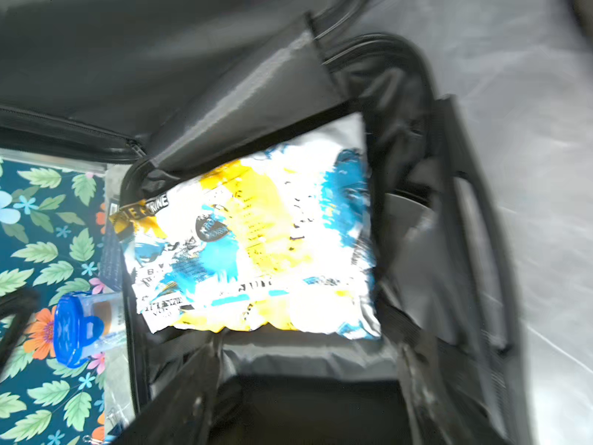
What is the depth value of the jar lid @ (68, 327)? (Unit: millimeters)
Approx. 337 millimeters.

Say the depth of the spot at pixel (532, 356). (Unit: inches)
Approx. 7.7 inches.

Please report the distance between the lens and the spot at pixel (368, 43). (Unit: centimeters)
Approx. 17.8 centimeters.

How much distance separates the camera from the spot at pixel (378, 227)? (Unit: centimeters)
Approx. 20.7 centimeters.

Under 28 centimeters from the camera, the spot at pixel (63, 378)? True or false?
False.

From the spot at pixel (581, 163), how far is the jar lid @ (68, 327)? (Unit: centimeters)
Approx. 56.2 centimeters.

